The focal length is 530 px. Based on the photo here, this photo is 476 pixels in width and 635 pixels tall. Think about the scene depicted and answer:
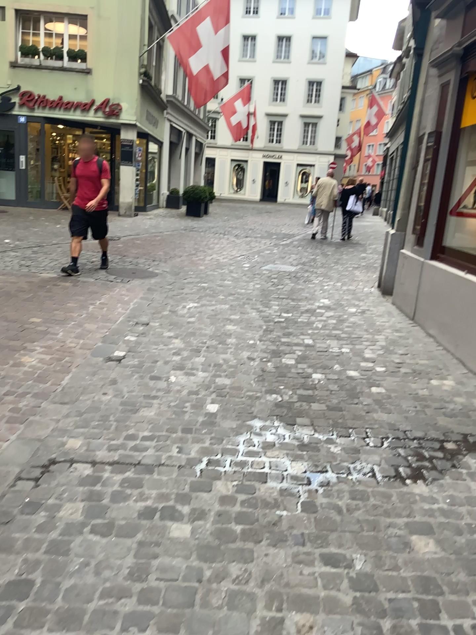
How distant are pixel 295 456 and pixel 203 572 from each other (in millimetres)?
926

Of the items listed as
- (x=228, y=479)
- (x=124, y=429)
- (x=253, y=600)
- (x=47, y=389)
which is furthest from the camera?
(x=47, y=389)

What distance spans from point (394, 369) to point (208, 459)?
2012mm

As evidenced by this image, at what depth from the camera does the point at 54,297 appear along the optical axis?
494 centimetres

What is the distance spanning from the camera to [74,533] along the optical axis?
2.00 meters

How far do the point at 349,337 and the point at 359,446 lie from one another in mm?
1961

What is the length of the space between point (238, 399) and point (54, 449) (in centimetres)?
115

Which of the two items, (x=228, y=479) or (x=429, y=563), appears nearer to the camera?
(x=429, y=563)

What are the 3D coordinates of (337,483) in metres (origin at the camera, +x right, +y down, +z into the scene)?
(0.46, 0.80, 2.43)

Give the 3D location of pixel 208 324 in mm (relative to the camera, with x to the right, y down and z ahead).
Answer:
(-258, 129, 4727)

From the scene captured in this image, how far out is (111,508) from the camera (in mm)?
2160

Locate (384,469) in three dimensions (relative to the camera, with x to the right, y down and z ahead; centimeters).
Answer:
(72, 77, 257)

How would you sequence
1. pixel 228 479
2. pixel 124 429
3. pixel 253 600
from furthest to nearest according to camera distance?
pixel 124 429, pixel 228 479, pixel 253 600

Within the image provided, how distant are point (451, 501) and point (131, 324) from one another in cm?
303

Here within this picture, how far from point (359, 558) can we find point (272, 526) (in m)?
0.35

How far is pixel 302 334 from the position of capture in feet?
15.1

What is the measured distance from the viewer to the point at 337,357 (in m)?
4.19

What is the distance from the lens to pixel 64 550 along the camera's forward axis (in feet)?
6.29

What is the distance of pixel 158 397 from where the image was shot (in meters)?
3.28

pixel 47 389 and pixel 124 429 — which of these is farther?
pixel 47 389

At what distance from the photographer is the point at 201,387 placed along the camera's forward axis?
346cm

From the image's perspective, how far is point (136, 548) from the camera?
1.94 meters
